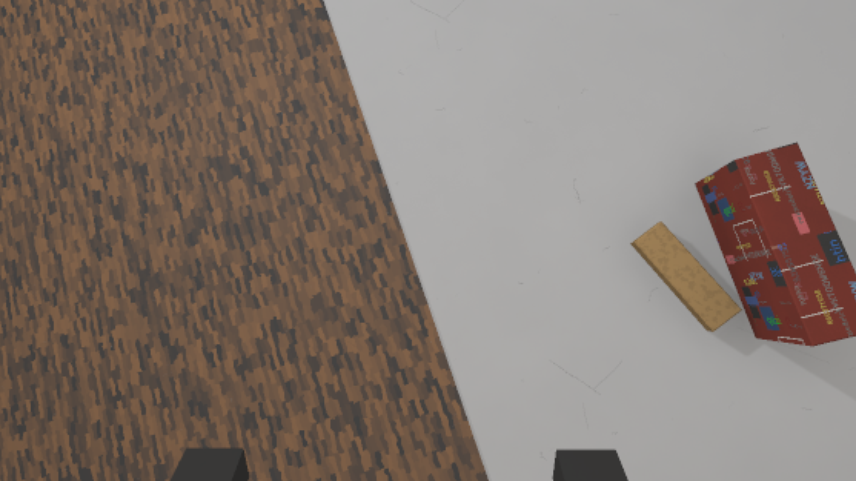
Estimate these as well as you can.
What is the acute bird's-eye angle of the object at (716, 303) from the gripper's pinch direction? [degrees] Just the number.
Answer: 53
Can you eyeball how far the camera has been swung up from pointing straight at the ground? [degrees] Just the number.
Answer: 10
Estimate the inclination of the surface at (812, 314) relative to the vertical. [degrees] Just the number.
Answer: 89
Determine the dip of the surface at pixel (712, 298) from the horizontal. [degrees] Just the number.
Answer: 0
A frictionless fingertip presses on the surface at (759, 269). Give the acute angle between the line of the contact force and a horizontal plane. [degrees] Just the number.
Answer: 0
